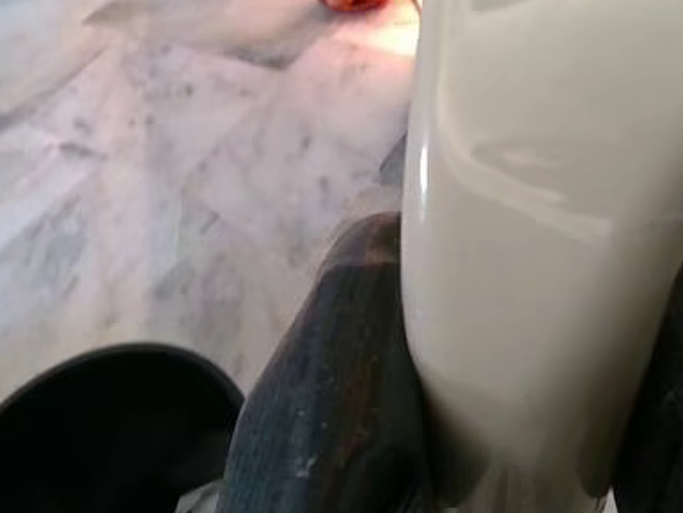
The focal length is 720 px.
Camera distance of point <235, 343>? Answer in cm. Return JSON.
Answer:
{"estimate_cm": 98.4}
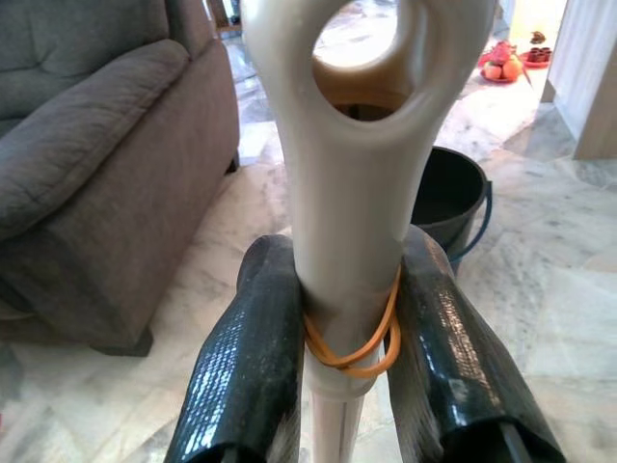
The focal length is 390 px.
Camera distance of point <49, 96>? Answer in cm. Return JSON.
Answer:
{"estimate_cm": 101.5}
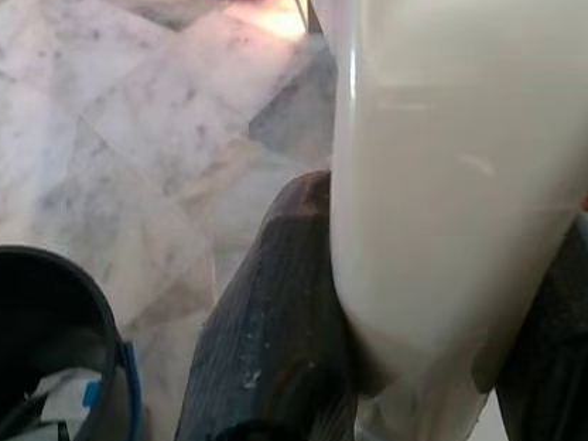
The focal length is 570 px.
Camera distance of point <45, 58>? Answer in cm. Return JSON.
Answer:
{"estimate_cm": 126.3}
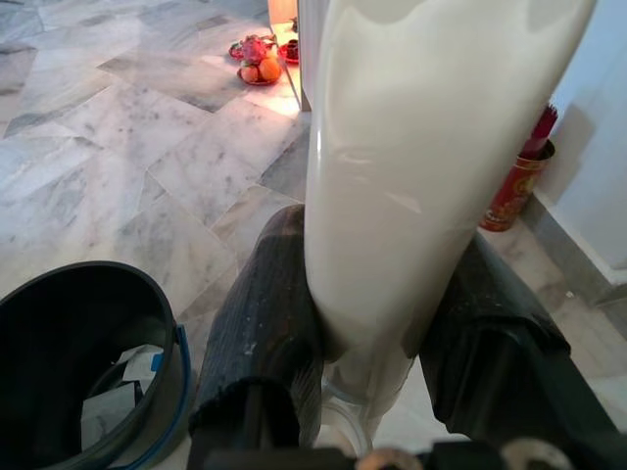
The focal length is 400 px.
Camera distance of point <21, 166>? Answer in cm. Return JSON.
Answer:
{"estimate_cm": 114.2}
